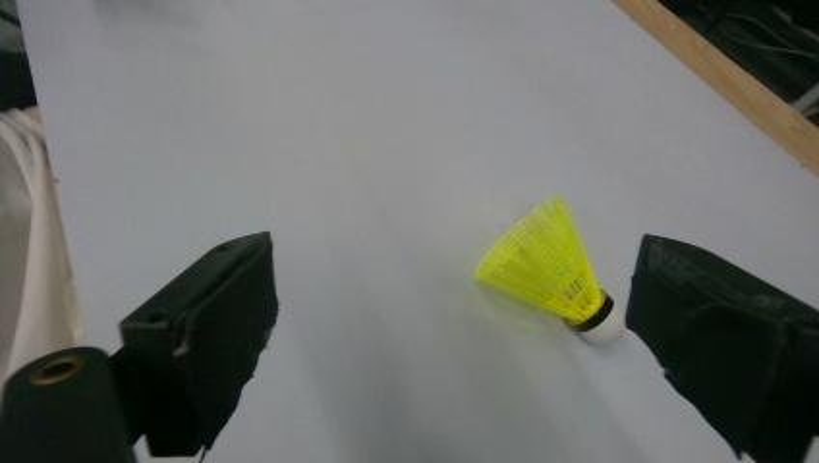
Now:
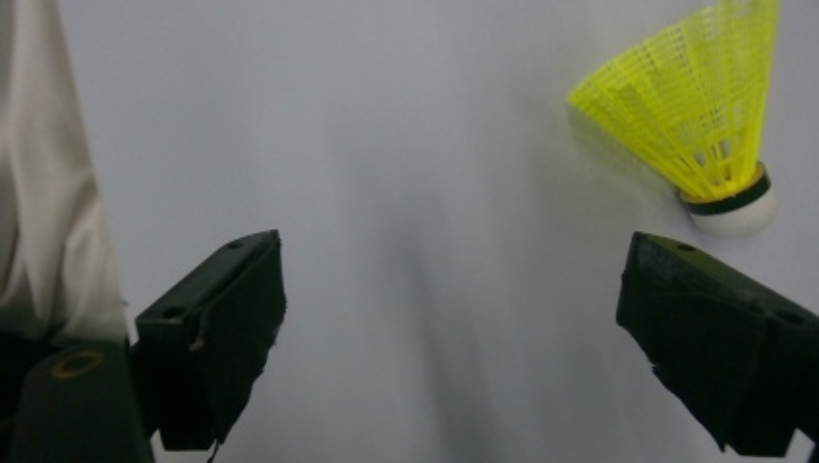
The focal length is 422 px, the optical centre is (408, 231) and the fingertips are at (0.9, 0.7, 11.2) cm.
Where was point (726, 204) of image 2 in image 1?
[595, 320]
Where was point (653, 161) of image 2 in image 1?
[542, 303]
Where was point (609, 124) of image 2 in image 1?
[506, 286]
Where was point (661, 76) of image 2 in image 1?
[525, 251]
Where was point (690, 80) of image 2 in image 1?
[541, 250]
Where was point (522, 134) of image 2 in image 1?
[452, 304]
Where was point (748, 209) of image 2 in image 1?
[608, 319]
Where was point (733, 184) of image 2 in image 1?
[592, 306]
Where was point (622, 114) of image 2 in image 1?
[511, 278]
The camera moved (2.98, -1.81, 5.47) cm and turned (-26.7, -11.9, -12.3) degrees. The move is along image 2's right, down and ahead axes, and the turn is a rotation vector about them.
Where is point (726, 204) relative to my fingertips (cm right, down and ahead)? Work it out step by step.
Same point in image 1: (595, 320)
Lens distortion: small, but there's too little parallax to triangulate reliably
Estimated depth ≈ 15.0 cm
Right of the camera ≈ 11.5 cm
Down from the camera ≈ -0.9 cm
From the fingertips = (right, down, depth) − fingertips = (11.5, -0.9, 15.0) − (0.9, 0.7, 11.2) = (10.6, -1.6, 3.8) cm
If I closed now, would that point be between the fingertips? no
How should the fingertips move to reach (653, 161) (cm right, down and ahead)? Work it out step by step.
Same point in image 1: (542, 303)
Lens distortion: small, but there's too little parallax to triangulate reliably
Estimated depth ≈ 15.9 cm
Right of the camera = (x − centre x) × depth ÷ focal length = (653 − 408) × 15.9 ÷ 422 = 9.2 cm
Down from the camera = (y − centre y) × depth ÷ focal length = (161 − 231) × 15.9 ÷ 422 = -2.6 cm
From the fingertips = (right, down, depth) − fingertips = (9.2, -2.6, 15.9) − (0.9, 0.7, 11.2) = (8.3, -3.3, 4.7) cm
If I closed now, would that point be between the fingertips? no
